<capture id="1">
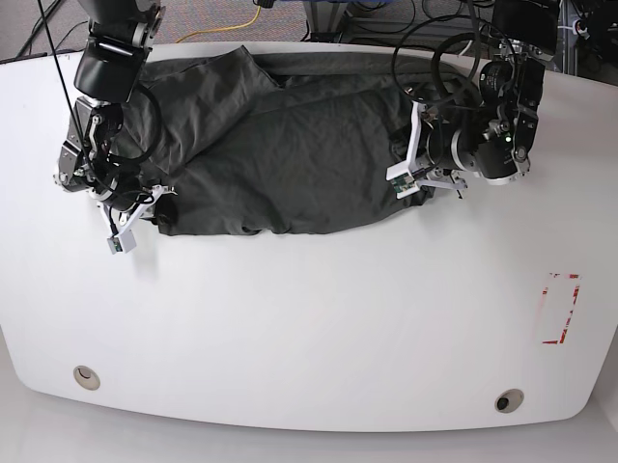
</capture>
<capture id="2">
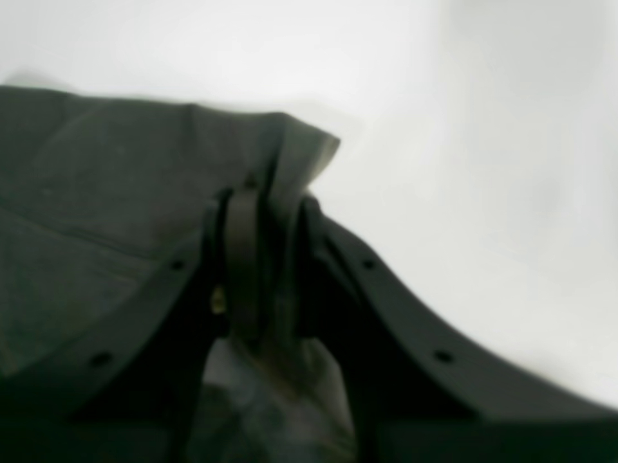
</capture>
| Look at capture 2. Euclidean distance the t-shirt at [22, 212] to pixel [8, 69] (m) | 0.110 |
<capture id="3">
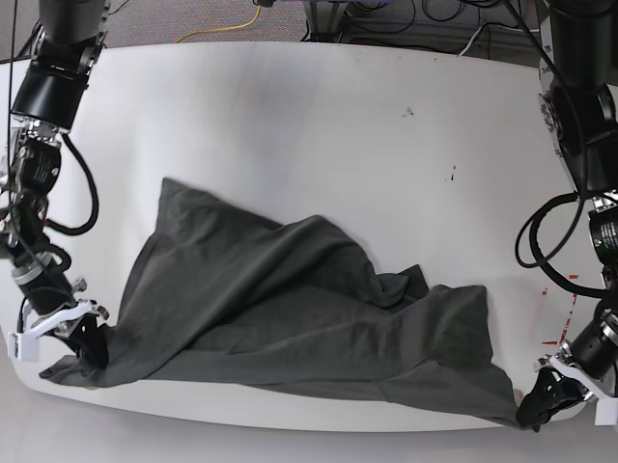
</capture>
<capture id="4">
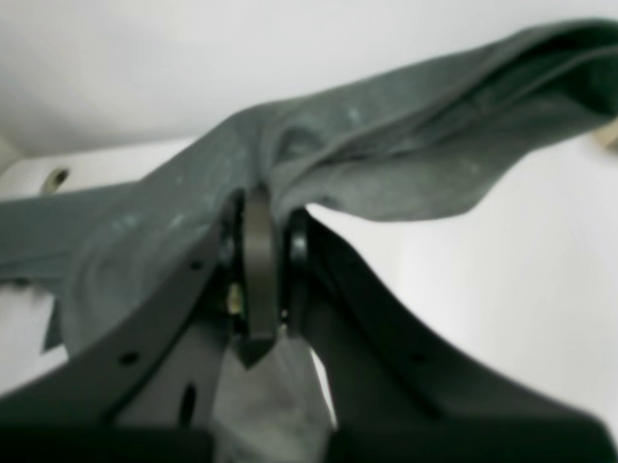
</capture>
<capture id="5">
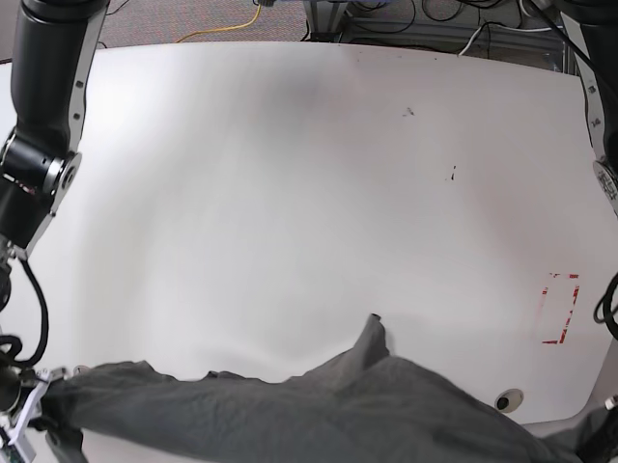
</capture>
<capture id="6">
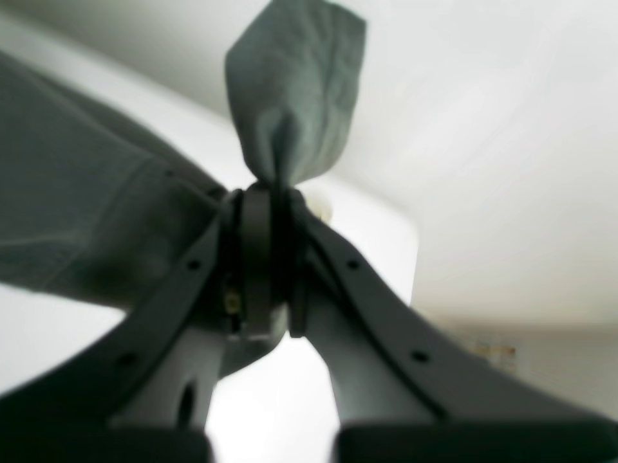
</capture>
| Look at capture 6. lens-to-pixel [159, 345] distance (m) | 0.058 |
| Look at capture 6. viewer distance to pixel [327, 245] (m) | 0.092 |
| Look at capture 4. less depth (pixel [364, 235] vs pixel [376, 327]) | pixel [376, 327] |
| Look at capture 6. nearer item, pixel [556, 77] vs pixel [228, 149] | pixel [556, 77] |
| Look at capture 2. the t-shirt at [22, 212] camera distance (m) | 0.136 |
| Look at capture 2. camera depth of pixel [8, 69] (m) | 0.183 |
